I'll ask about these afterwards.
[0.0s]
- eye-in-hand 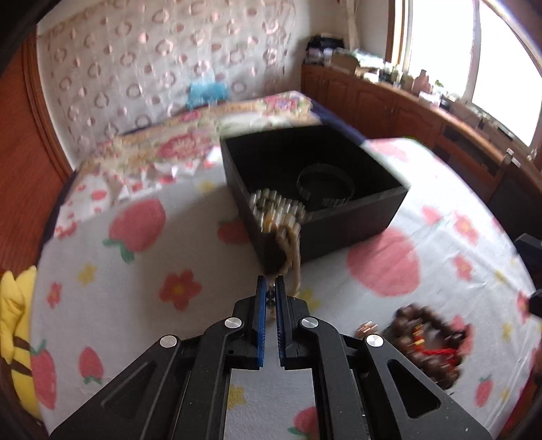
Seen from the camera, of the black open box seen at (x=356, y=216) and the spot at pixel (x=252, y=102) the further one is the spot at pixel (x=252, y=102).
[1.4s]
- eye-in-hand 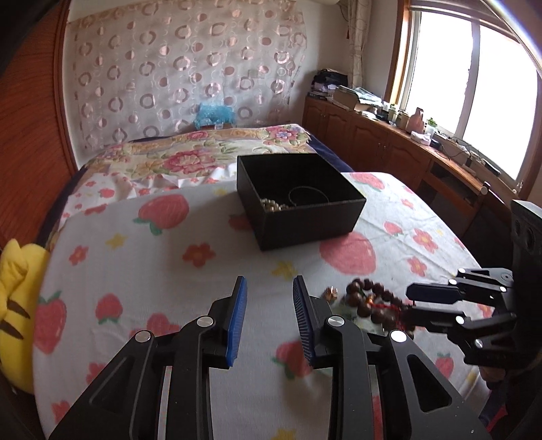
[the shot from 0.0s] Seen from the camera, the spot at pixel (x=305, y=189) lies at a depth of 212 millimetres.
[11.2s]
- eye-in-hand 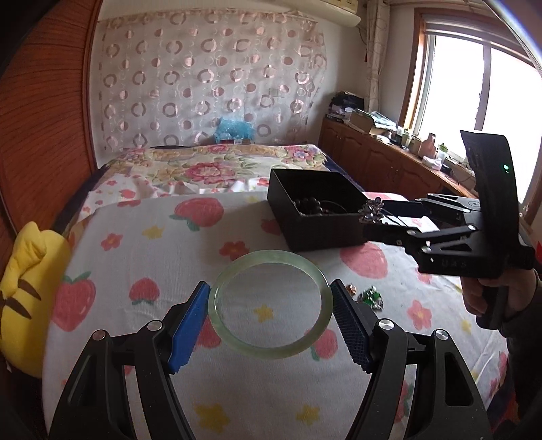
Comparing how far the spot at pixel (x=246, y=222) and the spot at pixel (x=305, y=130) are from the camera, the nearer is the spot at pixel (x=246, y=222).
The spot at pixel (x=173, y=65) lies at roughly 1272 millimetres from the camera.
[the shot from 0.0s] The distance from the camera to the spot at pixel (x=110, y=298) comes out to 140 millimetres.
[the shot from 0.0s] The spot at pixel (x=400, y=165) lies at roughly 266 millimetres from the camera.
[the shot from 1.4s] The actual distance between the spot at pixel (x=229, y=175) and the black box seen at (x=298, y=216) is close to 715 millimetres.
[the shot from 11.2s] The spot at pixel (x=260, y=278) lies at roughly 221 millimetres from the camera.
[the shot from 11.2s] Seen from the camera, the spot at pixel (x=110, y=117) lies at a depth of 1324 millimetres.
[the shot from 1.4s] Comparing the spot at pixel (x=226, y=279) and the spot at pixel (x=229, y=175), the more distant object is the spot at pixel (x=229, y=175).
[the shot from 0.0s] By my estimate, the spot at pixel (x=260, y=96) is 1739 millimetres from the camera.
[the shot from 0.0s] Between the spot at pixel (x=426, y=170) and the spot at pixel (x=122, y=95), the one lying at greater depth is the spot at pixel (x=122, y=95).
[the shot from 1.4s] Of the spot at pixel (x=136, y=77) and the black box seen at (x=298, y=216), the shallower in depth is the black box seen at (x=298, y=216).
